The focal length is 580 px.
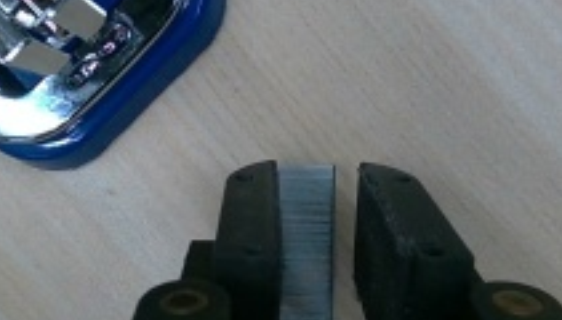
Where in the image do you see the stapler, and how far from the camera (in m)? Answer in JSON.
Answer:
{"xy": [105, 68], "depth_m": 0.106}

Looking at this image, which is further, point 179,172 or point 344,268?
point 179,172

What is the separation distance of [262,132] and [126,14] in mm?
35

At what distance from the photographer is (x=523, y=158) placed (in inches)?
4.70

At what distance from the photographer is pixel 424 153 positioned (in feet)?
0.393

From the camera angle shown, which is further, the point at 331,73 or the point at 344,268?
the point at 331,73

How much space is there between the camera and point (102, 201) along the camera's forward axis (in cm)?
12.1

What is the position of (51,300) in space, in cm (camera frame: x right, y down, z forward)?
(-4.9, 3.0, 12.2)

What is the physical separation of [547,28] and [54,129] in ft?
0.325

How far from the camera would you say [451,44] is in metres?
0.119

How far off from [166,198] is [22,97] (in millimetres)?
34

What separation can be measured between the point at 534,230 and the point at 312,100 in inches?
2.08

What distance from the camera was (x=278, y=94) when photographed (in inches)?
4.72

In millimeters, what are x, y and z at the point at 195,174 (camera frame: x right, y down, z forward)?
(-18, 3, 121)

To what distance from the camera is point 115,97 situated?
0.110 meters

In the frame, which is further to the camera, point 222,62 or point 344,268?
point 222,62

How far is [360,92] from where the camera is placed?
12.0cm

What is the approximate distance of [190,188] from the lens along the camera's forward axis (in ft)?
0.396
